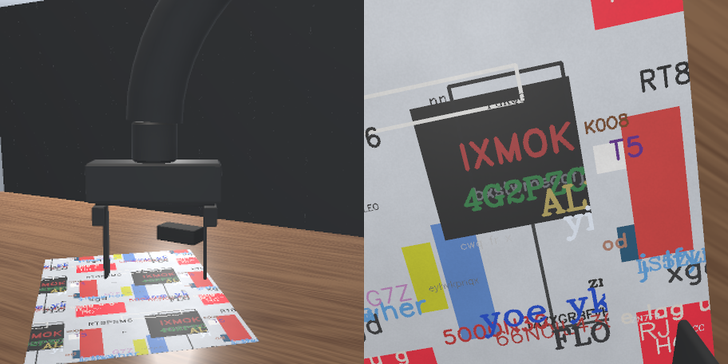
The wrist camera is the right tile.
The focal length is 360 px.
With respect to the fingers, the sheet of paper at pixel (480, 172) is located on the left.
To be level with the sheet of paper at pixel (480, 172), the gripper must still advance 21 mm.
